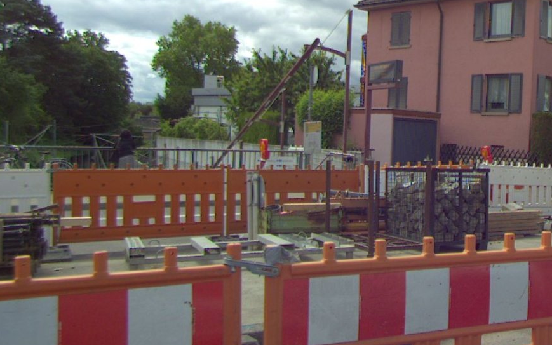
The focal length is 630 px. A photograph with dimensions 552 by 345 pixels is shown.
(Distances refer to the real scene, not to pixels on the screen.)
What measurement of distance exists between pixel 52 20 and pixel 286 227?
3286 inches

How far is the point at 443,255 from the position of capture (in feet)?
21.9

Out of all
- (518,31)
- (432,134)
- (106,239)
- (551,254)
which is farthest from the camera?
(432,134)

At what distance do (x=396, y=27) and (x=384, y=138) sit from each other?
23.5ft

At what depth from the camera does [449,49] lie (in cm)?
2550

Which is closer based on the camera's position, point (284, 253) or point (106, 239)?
point (284, 253)

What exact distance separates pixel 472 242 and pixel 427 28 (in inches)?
807

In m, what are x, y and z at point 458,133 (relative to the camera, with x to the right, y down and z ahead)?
(7.61, -1.54, 25.20)

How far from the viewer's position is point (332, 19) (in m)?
19.0

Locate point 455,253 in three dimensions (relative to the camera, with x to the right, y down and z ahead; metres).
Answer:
(1.98, 0.88, 6.73)

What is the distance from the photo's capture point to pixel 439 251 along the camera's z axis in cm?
698

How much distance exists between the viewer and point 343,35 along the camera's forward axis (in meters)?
19.2

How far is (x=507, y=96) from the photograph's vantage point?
2318 cm

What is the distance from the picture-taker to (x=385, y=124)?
23.0 meters

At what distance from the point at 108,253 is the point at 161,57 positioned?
248 feet

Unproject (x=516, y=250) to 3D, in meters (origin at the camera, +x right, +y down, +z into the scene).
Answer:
(2.77, 0.88, 6.89)

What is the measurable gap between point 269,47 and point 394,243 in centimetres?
2767

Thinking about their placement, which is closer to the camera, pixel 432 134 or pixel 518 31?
pixel 518 31

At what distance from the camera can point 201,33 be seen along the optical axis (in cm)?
8314

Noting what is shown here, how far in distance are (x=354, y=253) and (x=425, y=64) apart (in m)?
21.2

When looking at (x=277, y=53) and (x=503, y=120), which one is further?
(x=277, y=53)

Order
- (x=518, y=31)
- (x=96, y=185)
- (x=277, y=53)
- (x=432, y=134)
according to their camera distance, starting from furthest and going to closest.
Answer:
1. (x=277, y=53)
2. (x=432, y=134)
3. (x=518, y=31)
4. (x=96, y=185)

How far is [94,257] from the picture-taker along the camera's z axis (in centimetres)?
708
